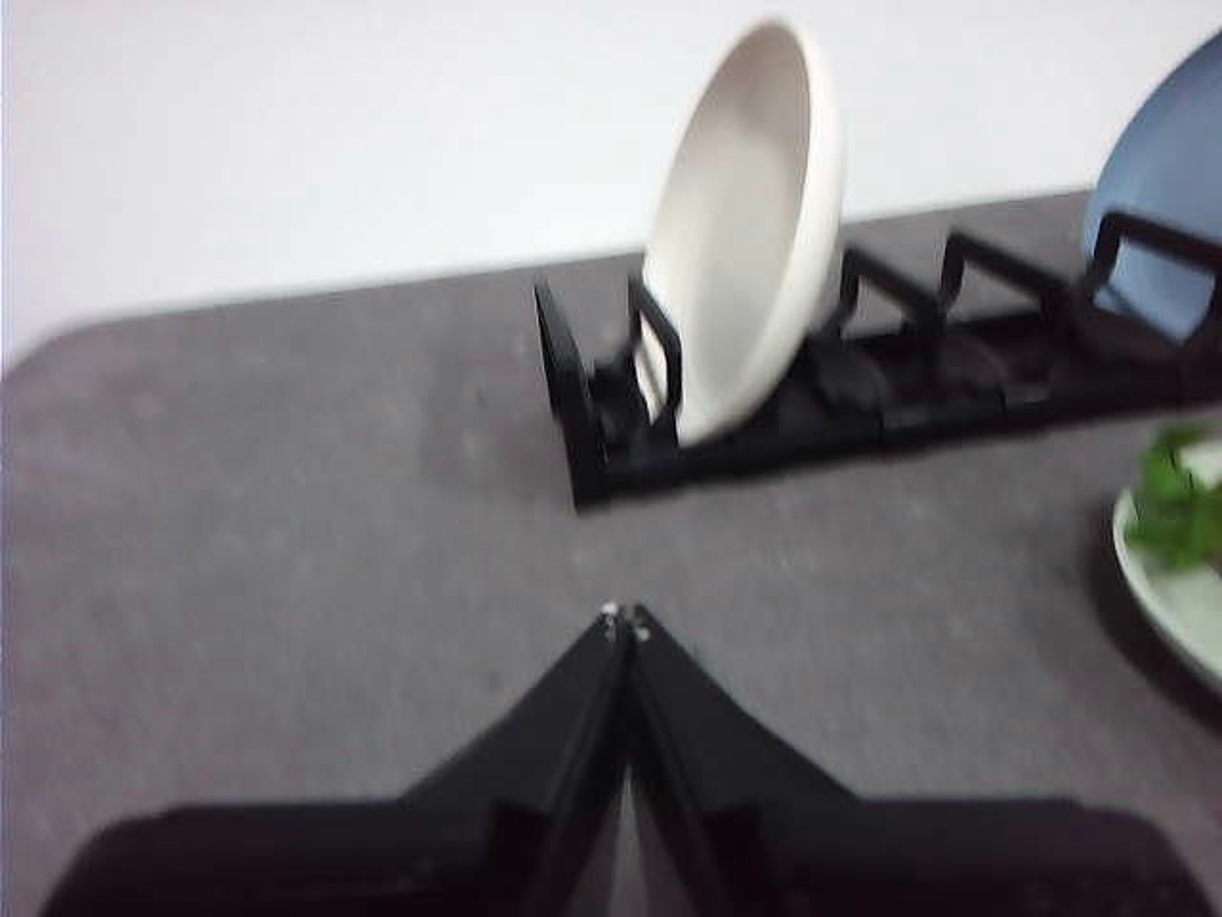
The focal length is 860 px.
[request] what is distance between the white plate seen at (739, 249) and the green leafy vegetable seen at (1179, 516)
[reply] Just about 0.229 m.
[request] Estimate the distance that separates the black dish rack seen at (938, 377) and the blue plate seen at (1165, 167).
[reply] 0.202 m or so.
